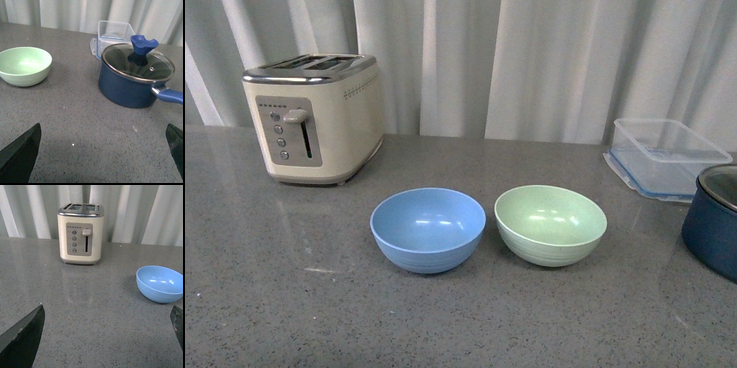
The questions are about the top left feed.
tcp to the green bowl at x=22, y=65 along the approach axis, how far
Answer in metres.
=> 0.322 m.
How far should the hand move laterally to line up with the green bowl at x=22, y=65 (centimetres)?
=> Left by 19.2 cm.
